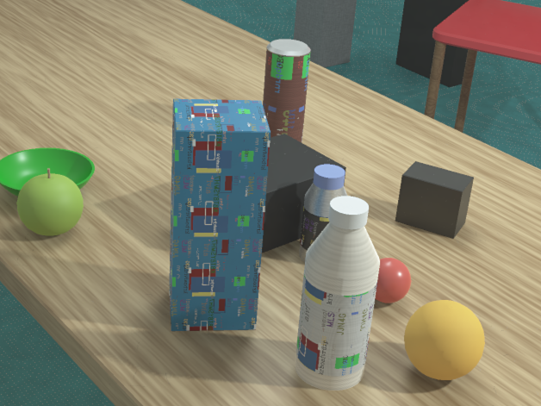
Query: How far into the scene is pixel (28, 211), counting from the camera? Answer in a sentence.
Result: From where the picture was taken, pixel (28, 211) is about 0.913 m away.
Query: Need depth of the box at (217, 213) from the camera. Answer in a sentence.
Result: The photo places the box at (217, 213) at a depth of 0.765 m.
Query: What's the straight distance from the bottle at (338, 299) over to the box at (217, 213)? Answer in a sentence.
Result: As the crow flies, the bottle at (338, 299) to the box at (217, 213) is 0.126 m.
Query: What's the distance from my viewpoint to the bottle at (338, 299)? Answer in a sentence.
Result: The bottle at (338, 299) appears at a camera distance of 0.719 m.
